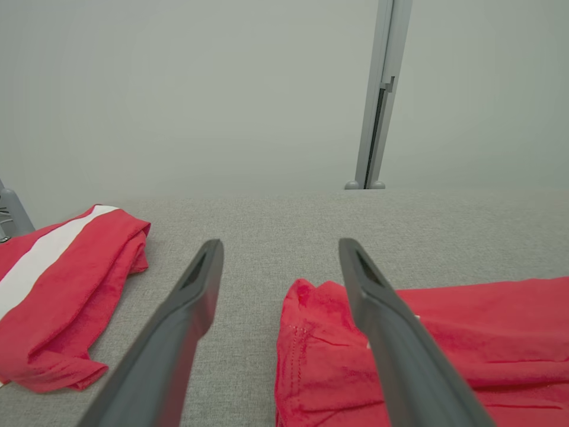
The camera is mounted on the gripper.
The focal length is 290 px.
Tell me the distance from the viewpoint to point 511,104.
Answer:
70.6 centimetres
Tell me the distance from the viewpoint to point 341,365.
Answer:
17.6 centimetres
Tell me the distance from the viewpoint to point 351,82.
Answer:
68.6 centimetres
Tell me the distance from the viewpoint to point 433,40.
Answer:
64.1 centimetres
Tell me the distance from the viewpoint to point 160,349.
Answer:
6.2 centimetres
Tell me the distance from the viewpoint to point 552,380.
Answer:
17.5 centimetres
